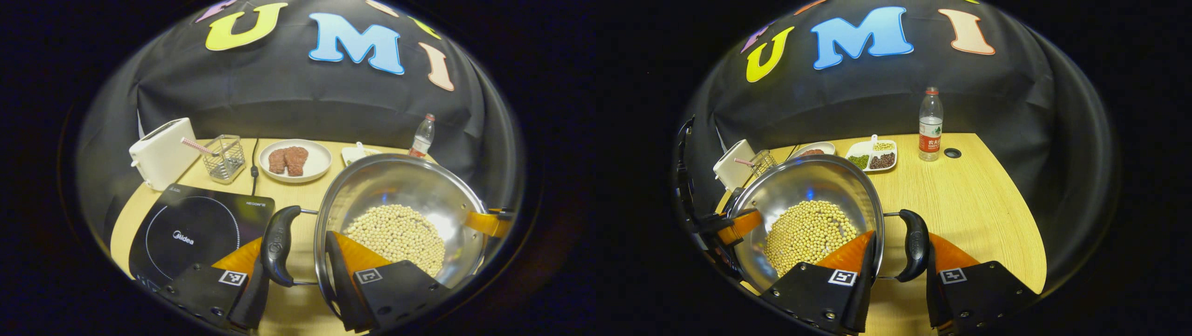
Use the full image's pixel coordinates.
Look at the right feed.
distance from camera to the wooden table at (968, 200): 0.289 m
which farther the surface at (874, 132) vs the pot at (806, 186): The surface at (874, 132)
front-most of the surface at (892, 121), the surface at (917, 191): The surface at (917, 191)
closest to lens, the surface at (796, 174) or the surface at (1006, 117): The surface at (796, 174)
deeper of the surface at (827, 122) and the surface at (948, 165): The surface at (827, 122)
